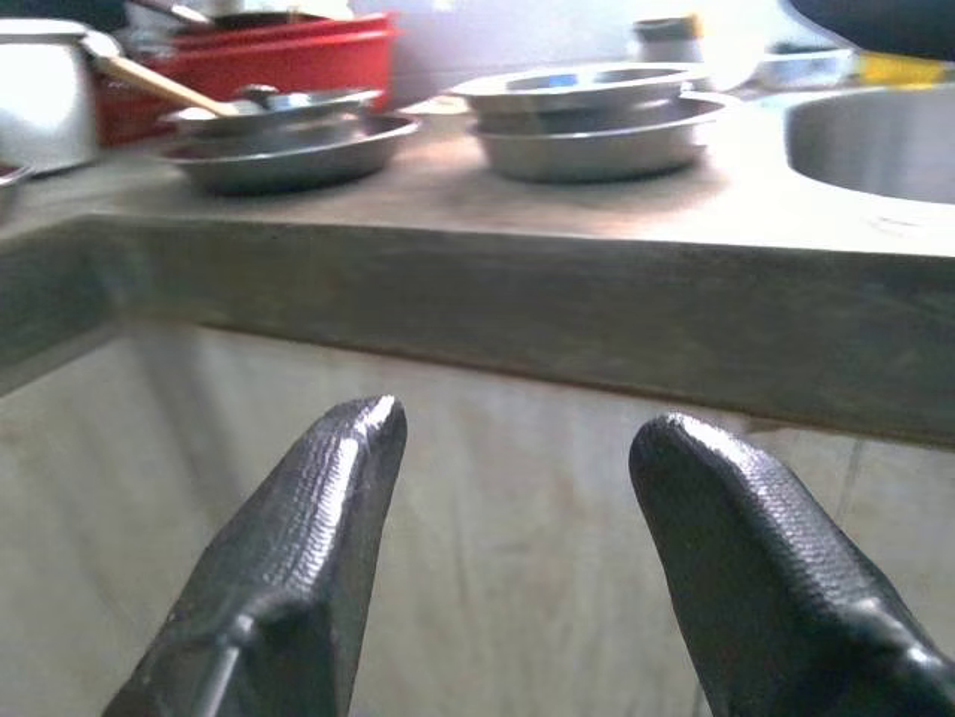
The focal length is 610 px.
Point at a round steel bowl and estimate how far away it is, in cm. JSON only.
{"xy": [621, 153], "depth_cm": 32.7}
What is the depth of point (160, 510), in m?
0.500
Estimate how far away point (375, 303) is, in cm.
33.7
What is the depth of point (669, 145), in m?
0.332
